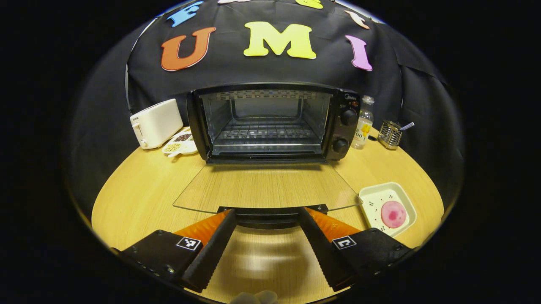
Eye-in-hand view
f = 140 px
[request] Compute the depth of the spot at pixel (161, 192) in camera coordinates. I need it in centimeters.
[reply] roughly 22.0 cm
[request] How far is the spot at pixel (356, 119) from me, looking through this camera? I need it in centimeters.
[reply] roughly 22.2 cm
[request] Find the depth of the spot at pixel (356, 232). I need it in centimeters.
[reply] roughly 7.8 cm
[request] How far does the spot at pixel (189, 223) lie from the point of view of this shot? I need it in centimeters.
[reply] roughly 17.3 cm
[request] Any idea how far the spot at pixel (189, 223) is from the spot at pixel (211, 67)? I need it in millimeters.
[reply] roughly 671 mm
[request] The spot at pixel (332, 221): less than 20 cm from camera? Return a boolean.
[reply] true
